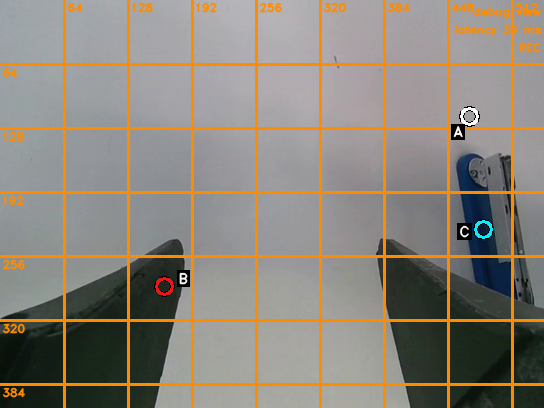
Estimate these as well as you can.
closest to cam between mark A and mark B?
mark B
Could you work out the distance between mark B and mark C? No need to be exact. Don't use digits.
twenty-nine centimetres
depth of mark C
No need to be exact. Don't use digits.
thirty-one centimetres
